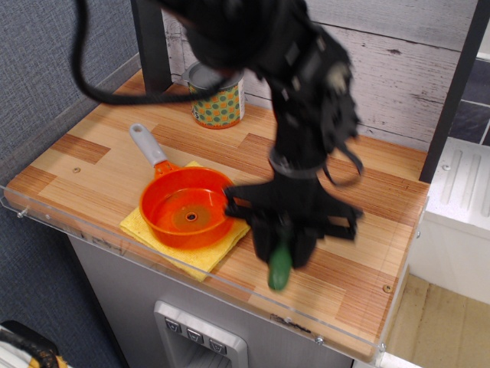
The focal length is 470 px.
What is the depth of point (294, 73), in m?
0.229
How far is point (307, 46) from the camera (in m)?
0.226
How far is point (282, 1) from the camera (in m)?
0.185
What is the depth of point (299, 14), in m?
0.211
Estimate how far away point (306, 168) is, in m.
0.298
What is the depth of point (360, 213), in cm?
33.6
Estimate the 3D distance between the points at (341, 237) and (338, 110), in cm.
11.7
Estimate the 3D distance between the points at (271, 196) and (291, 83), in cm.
13.1
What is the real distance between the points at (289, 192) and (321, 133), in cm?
6.2
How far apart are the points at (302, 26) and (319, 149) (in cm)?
9.8
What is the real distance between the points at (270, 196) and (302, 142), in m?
0.071
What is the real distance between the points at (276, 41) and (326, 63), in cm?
5.7
